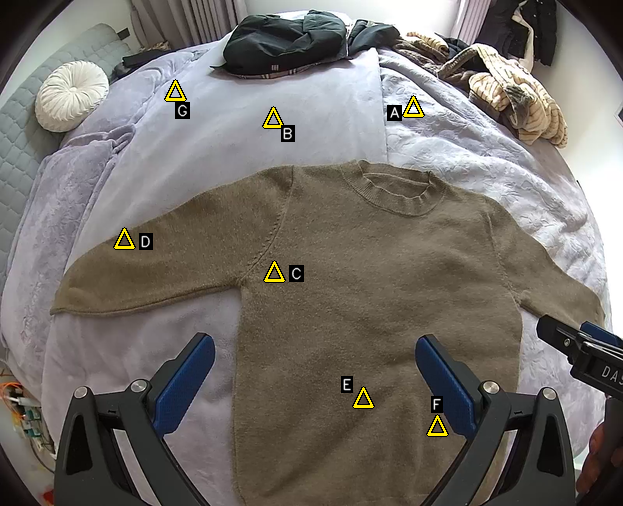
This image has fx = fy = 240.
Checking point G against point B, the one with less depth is point B.
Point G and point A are 654 millimeters apart.
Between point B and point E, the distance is 479 millimeters.
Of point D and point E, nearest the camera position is point E.
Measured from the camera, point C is 297 millimeters away.
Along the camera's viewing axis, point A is 433 millimeters out.
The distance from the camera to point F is 221 millimeters.
